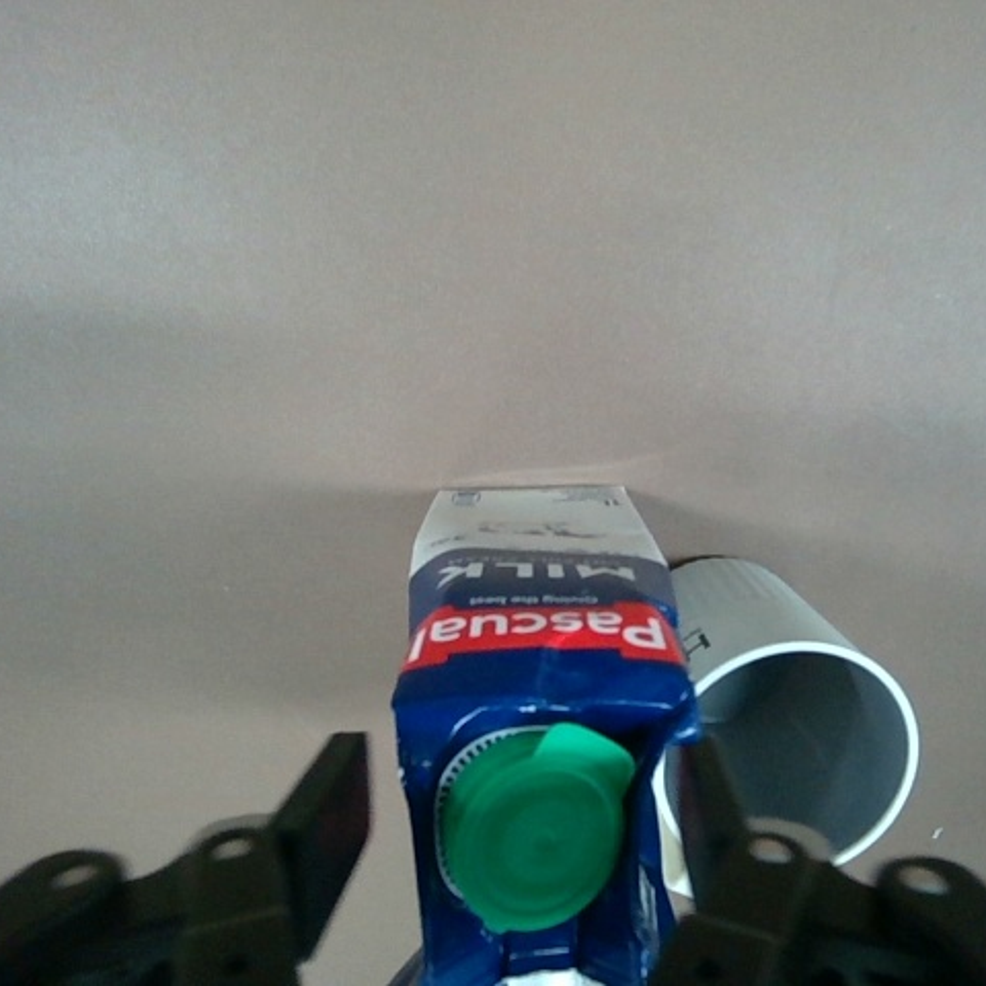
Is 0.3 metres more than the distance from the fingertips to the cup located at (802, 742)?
yes
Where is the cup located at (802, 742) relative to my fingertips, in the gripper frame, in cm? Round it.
10 right; 4 down; 13 forward
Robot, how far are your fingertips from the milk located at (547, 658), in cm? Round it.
3
